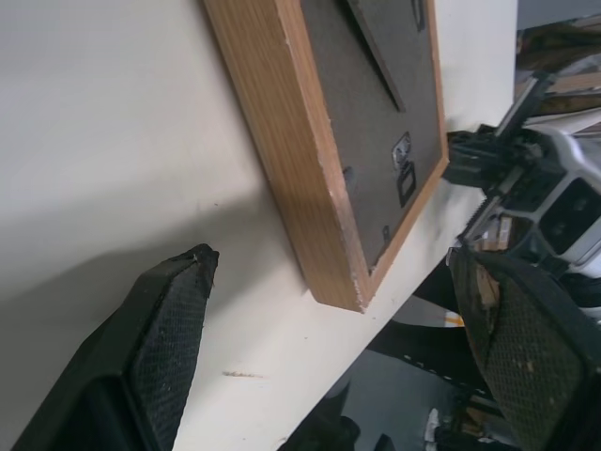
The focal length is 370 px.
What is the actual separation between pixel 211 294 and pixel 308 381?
73 millimetres

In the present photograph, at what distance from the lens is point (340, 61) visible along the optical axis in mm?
108

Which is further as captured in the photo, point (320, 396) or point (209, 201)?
point (320, 396)

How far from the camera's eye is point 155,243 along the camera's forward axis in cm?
9.2

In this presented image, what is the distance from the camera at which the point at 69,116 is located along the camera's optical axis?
74 millimetres

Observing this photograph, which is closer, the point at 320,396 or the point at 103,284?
the point at 103,284

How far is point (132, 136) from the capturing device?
0.085 meters

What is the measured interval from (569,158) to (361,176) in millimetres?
176

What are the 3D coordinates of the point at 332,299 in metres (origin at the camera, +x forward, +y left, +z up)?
(0.140, -0.013, -0.027)

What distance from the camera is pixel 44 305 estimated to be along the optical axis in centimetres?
7.3

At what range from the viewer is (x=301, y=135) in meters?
0.101

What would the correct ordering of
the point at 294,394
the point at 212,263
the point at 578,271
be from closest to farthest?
the point at 212,263
the point at 294,394
the point at 578,271

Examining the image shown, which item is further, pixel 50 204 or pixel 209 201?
pixel 209 201

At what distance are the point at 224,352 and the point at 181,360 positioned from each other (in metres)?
0.037

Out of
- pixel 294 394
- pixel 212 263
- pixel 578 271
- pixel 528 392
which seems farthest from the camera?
pixel 578 271

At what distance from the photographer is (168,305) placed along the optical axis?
0.073m

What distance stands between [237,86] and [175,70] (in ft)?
0.059

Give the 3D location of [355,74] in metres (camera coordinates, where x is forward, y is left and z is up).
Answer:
(0.116, -0.018, 0.048)

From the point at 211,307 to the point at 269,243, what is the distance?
3.1 centimetres

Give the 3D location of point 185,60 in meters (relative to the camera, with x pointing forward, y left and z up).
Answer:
(0.094, 0.029, 0.043)

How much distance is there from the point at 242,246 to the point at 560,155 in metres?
0.217

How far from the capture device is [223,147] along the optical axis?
10.7 cm

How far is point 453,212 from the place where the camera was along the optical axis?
32.7 cm
